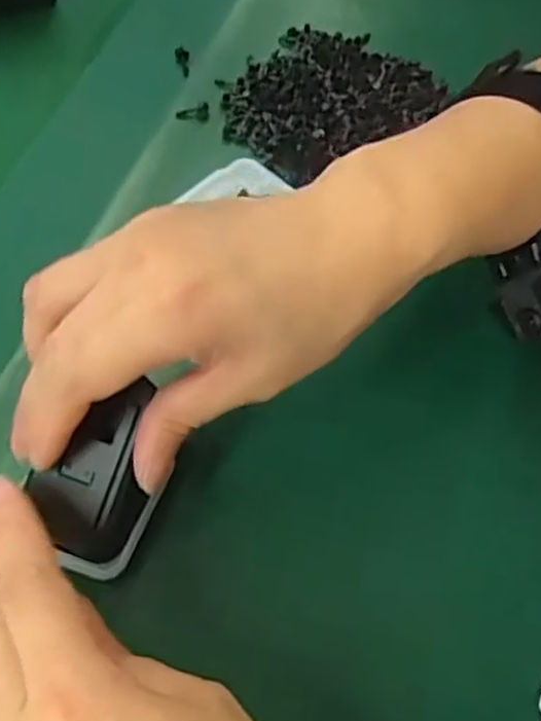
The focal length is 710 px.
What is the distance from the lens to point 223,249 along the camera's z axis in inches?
8.17

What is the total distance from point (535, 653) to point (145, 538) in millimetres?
167

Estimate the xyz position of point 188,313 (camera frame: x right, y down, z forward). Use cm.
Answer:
(-2.3, -1.3, 20.1)

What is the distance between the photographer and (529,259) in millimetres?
283

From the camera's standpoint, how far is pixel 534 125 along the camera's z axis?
9.86 inches

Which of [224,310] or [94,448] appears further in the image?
[94,448]

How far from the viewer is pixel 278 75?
1.229 feet

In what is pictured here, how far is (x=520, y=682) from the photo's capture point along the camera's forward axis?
0.286 metres

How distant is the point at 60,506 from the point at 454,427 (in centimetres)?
17.4

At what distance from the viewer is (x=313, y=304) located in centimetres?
21.6

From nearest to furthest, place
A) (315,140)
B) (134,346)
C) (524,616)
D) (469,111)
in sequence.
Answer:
(134,346)
(469,111)
(524,616)
(315,140)

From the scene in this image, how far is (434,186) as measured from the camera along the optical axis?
23.0 centimetres

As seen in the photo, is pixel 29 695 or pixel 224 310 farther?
pixel 224 310

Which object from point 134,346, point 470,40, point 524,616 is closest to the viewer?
point 134,346

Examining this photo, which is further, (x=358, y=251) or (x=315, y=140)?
(x=315, y=140)

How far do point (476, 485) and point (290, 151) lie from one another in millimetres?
187

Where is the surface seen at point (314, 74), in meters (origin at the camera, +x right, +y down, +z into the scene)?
(0.023, -0.149, 0.374)

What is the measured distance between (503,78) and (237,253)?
133mm

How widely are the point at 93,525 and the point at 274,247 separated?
0.119 metres

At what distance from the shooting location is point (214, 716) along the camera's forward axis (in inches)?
7.06

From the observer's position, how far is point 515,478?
315 mm

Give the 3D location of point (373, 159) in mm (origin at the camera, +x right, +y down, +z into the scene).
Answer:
(34, -67, 238)

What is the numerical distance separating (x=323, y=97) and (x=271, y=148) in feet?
0.130
